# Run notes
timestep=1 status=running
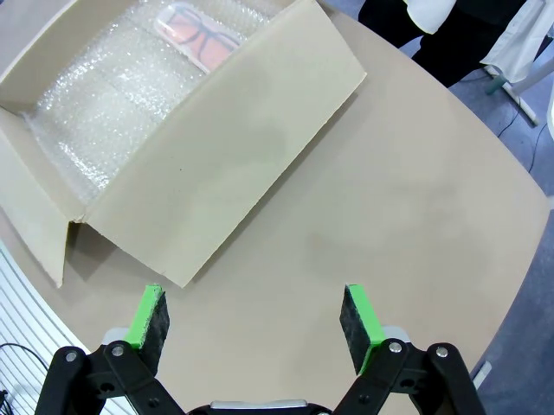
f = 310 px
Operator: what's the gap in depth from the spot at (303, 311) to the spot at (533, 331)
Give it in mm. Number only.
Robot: 827
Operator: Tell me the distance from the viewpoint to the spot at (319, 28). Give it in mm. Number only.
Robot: 308
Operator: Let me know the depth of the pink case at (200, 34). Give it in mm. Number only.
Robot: 349
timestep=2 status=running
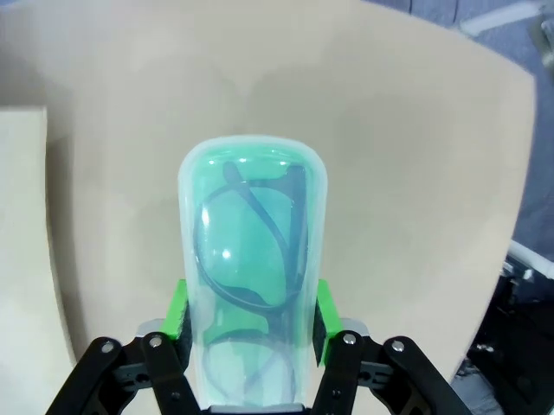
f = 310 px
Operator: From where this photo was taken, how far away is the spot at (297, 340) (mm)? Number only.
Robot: 133
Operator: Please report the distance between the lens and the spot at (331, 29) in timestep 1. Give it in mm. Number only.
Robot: 315
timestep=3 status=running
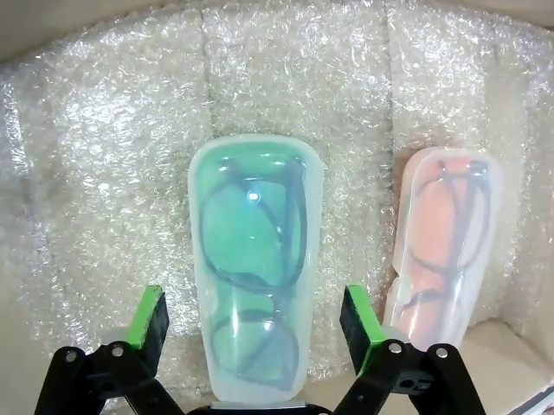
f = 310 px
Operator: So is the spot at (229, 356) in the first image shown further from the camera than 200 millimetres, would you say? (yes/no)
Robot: yes
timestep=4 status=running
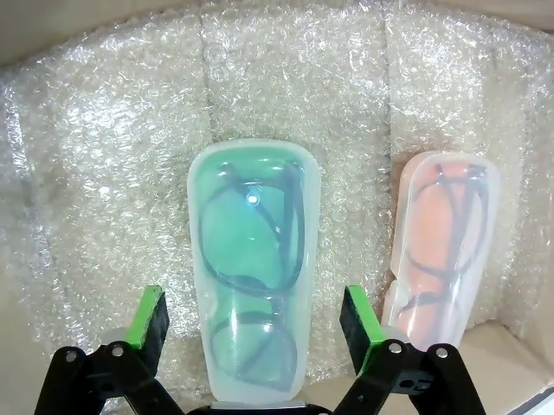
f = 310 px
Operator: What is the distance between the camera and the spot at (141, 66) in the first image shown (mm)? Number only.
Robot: 371
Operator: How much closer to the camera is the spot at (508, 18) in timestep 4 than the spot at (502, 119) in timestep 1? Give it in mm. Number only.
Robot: 1181
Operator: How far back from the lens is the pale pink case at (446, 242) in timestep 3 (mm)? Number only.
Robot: 153
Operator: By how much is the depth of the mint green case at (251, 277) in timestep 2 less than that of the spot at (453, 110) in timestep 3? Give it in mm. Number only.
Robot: 30
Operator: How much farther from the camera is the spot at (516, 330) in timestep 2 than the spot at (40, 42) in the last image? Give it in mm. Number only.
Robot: 924
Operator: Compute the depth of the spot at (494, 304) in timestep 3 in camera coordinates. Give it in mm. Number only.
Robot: 209
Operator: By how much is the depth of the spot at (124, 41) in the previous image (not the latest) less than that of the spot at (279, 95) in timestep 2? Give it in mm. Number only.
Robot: 67
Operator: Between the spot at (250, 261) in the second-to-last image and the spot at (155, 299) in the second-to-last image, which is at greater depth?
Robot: spot at (250, 261) in the second-to-last image
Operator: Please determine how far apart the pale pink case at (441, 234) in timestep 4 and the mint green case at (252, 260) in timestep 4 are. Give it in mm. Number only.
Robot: 101
